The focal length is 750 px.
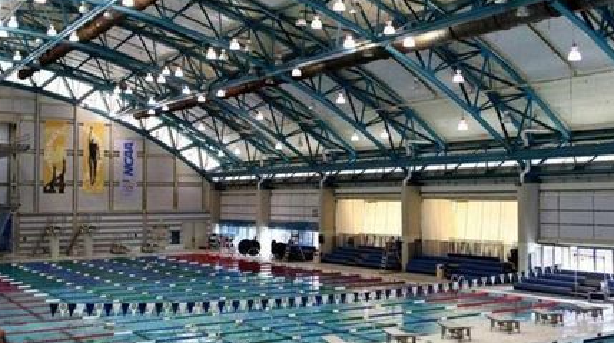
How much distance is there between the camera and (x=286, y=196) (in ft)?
173

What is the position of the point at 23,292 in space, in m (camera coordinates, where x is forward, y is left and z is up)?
(33.79, 12.13, -5.16)

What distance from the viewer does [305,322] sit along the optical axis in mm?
25637

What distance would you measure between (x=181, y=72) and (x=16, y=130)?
16450mm

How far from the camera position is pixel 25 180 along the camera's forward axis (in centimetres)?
5250

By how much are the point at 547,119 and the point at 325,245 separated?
20.4 m

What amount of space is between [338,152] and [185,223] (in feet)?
60.9

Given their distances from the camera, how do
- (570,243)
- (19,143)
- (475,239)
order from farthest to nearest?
(19,143) > (475,239) > (570,243)

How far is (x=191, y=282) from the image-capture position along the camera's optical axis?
37.9m

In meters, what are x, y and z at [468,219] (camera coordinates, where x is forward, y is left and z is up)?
(38.17, -8.29, -2.46)

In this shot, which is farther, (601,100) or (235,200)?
(235,200)

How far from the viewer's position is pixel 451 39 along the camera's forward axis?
23469 mm

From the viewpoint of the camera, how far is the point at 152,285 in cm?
3680

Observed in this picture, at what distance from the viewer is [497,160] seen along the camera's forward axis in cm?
3313

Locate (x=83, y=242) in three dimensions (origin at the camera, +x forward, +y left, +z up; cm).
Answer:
(5320, 1519, -479)

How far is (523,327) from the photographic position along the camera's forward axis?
2322cm

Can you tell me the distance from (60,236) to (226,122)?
14.2 m

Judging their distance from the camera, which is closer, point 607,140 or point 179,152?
point 607,140

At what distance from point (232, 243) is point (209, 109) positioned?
12.6 m

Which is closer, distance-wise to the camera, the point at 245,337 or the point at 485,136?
the point at 245,337

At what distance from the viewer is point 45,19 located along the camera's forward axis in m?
39.5

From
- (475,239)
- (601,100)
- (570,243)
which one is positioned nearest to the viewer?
(601,100)

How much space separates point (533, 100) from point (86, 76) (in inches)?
1245
